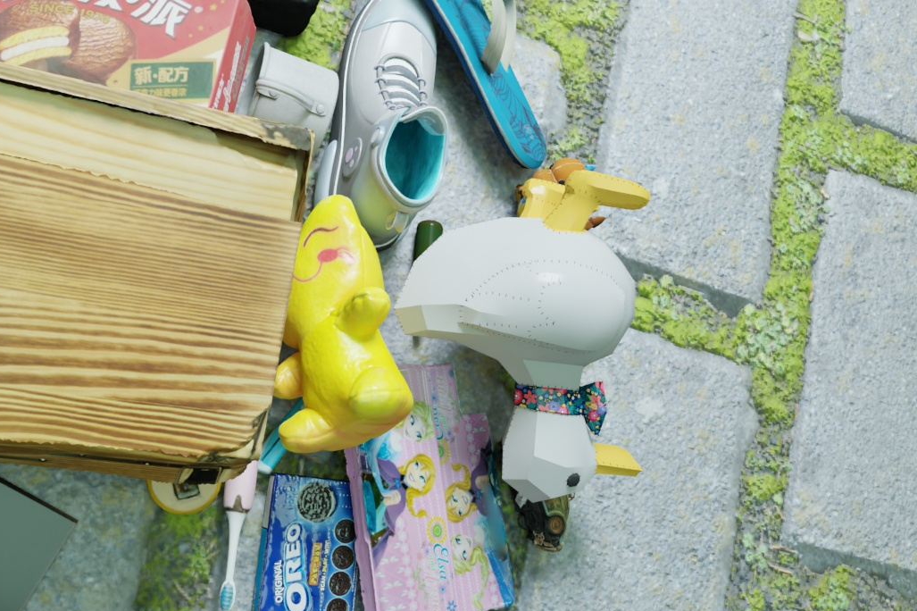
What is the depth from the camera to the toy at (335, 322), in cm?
64.4
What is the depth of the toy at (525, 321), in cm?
67.1
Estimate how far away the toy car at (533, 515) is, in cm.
74.9
